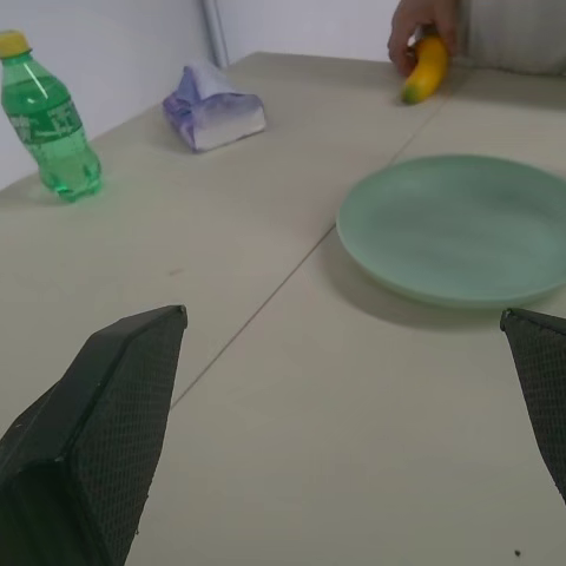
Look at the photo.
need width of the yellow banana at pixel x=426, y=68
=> 4.6 centimeters
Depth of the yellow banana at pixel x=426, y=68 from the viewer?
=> 60.6 centimeters
